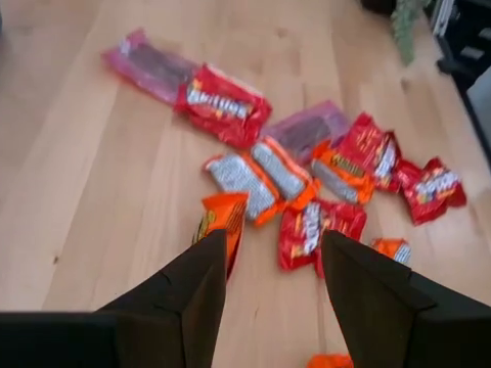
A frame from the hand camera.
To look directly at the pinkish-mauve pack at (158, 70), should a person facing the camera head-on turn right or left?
right
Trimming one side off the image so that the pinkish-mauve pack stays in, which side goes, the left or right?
right
